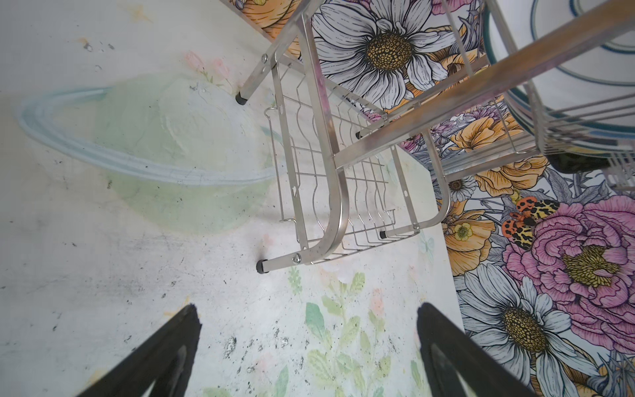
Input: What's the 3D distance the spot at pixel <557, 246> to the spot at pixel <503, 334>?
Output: About 28.3 centimeters.
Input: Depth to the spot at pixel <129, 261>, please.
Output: That's 19.6 centimeters.
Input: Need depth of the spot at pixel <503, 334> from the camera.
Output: The depth is 66.6 centimeters.
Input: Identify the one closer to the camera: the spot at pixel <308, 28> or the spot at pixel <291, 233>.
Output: The closer one is the spot at pixel <308, 28>.
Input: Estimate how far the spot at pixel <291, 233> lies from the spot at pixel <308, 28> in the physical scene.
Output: I get 23.7 centimeters.
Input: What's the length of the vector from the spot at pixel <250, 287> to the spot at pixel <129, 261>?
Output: 12.1 centimeters
